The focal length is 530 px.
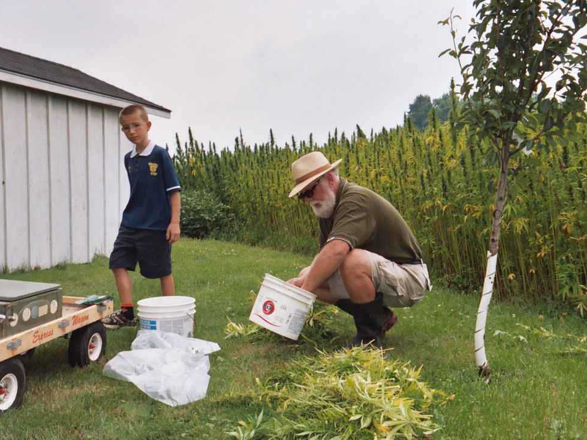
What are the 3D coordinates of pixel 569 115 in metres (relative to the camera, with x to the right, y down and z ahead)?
(1.59, -0.60, 3.08)

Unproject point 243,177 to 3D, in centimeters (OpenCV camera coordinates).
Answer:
(-104, -88, 1098)

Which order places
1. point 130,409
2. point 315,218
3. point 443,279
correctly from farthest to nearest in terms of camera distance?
point 315,218 > point 443,279 > point 130,409

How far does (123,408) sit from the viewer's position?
9.29 ft

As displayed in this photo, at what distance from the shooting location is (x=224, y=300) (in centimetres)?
527

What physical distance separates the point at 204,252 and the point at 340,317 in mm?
4236

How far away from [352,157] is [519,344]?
4.47m

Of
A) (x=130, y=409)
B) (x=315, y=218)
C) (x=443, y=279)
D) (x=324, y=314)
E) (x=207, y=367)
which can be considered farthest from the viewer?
(x=315, y=218)

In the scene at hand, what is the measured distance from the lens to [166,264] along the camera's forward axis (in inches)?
176

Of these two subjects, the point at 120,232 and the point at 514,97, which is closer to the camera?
the point at 514,97

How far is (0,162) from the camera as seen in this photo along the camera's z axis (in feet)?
21.3

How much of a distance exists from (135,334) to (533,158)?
3.18 metres

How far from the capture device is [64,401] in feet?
9.57

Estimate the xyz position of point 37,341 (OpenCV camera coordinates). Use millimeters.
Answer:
(-1444, 684, 2967)

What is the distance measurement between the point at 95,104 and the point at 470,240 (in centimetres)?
565

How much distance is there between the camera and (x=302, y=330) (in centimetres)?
400

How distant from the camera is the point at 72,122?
7.47m

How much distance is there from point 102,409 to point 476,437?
6.29ft

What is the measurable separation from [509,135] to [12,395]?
3.12 m

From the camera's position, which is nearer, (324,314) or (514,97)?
(514,97)

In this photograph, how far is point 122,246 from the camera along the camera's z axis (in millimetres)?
4427

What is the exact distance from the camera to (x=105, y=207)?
804 cm

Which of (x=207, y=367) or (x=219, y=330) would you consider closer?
(x=207, y=367)
